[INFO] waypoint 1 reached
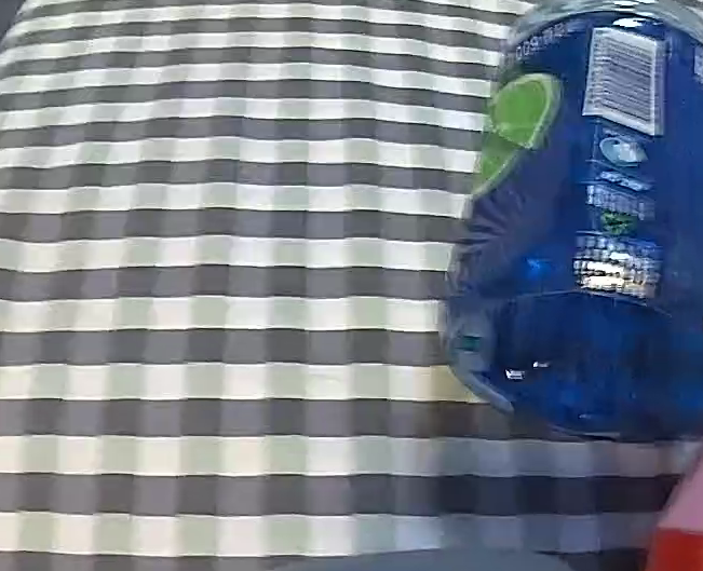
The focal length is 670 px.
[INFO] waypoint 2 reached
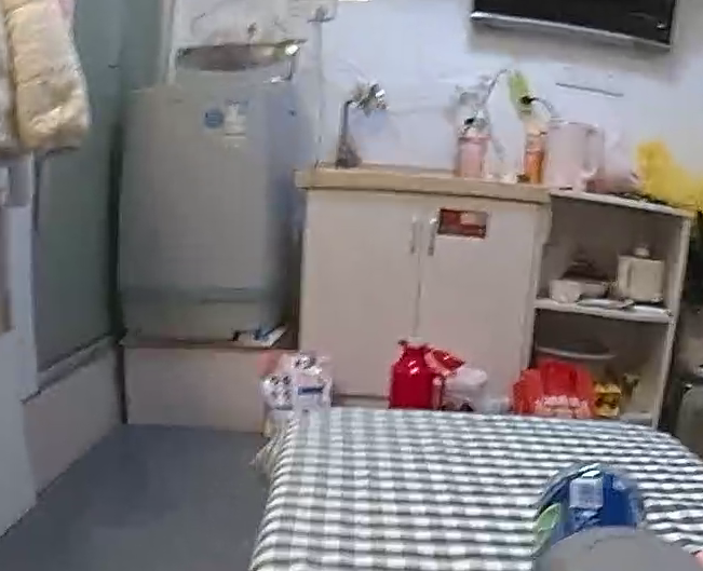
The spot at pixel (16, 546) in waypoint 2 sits 49.7 inches from the camera.
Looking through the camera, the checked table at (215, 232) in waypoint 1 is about 7.1 inches away.
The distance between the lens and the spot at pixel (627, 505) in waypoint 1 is 5.9 inches.
